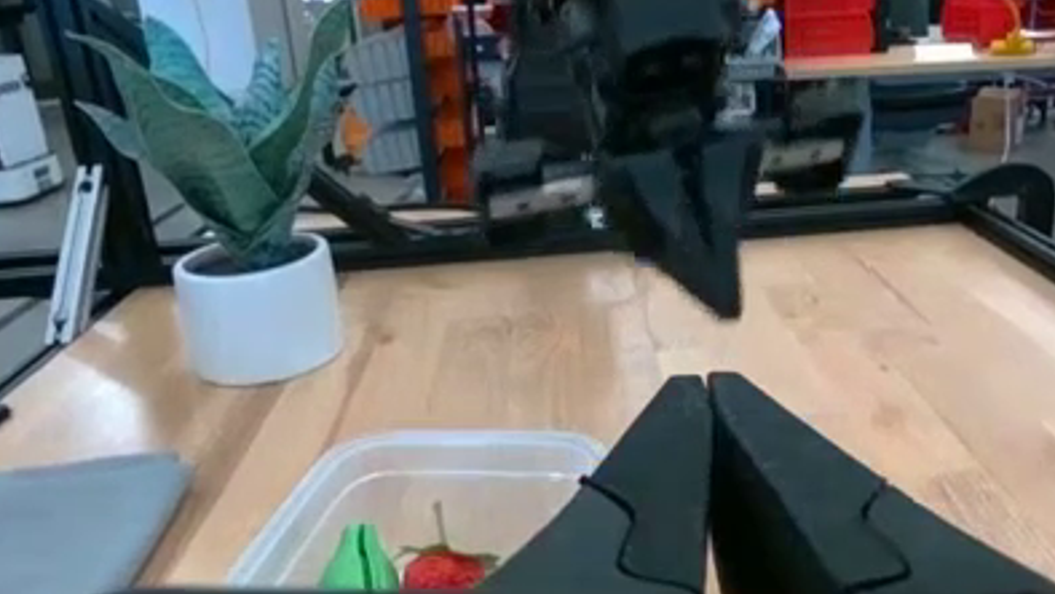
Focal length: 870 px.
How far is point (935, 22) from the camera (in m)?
3.330
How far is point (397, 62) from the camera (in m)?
2.648
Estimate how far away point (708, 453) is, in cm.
8.2
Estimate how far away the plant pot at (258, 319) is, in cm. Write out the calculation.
Physical size: about 9.3 cm
Opposite edges: (181, 320), (335, 303)
Size in pixels = sqrt((335 - 181)^2 + (320 - 303)^2) = 155 px
Depth = focal length * physical size / size in pixels = 870 * 9.3 / 155 = 52.2 cm
